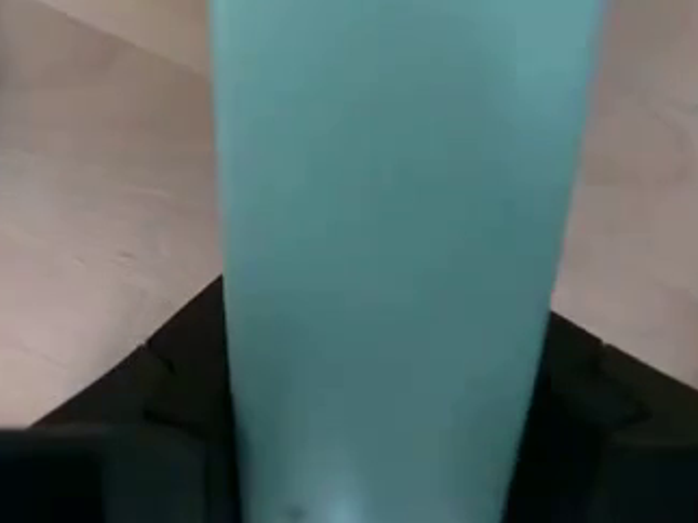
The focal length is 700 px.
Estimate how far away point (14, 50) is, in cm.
10.3
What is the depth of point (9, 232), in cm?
12.4
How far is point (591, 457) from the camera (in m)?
0.059
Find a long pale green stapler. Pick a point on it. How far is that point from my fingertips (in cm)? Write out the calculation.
Where the fingertips would meet: pixel (345, 282), depth ≈ 10.9 cm
Long pale green stapler: pixel (415, 96), depth ≈ 4.8 cm
Forward = object depth - fingertip depth = 4.8 - 10.9 = -6.1 cm
Right of the fingertips ≈ -0.1 cm
Down from the fingertips ≈ -2.3 cm
Total distance = √(forward² + right² + down²) = √((-6.1)² + (-0.1)² + (-2.3)²) = 6.5 cm
